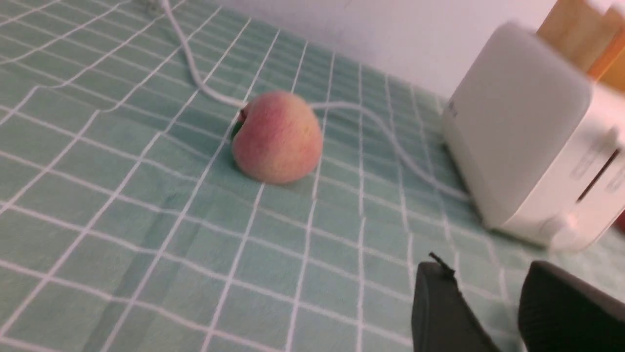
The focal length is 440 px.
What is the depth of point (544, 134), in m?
0.400
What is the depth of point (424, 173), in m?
0.494
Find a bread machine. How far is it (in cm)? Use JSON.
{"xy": [522, 137], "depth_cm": 42.9}
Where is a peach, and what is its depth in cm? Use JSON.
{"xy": [277, 137], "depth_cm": 33.5}
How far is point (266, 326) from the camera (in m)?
0.261
